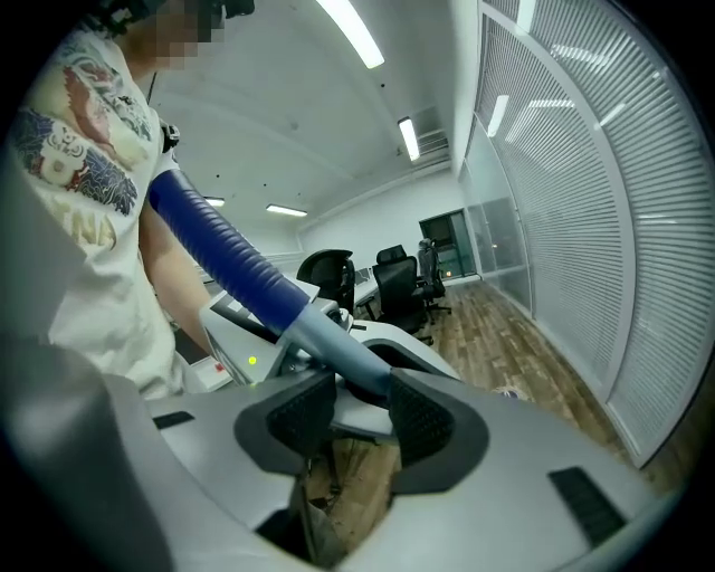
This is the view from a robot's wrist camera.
Between point (x=298, y=158) and point (x=263, y=196), the one that comes first in depth is point (x=298, y=158).
Point (x=318, y=156) has a depth from the camera of 286 centimeters.
Point (x=231, y=203) is at a depth of 315 centimeters.
The range from the camera to point (x=475, y=363) is 127 centimeters.
Of the two, point (x=485, y=312) and point (x=411, y=229), the farther is point (x=411, y=229).
